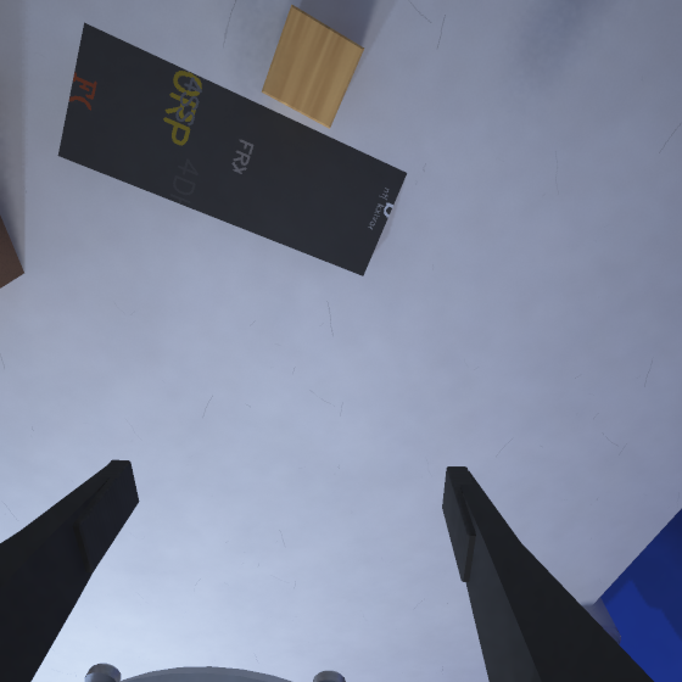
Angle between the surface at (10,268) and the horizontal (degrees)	90 degrees
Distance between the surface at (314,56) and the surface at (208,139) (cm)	6 cm
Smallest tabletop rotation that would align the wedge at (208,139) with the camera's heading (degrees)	64 degrees
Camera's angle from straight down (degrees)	31 degrees
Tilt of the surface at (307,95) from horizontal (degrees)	0 degrees
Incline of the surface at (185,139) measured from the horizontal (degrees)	12 degrees
